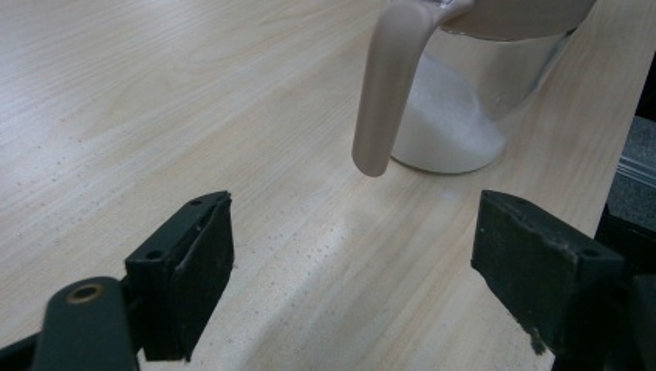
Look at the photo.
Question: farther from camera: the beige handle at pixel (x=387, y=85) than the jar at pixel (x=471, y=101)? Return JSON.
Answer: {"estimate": false}

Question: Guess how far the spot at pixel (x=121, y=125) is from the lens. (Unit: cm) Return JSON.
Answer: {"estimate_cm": 19.5}

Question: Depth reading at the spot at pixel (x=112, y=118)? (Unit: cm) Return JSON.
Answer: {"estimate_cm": 19.8}

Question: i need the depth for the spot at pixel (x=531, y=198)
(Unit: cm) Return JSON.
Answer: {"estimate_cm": 17.1}

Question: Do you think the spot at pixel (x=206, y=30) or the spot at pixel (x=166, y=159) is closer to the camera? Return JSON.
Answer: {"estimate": "spot at pixel (x=166, y=159)"}

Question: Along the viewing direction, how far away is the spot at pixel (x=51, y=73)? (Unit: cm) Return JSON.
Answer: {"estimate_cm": 22.3}

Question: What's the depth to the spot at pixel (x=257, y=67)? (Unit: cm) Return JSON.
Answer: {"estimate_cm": 23.5}

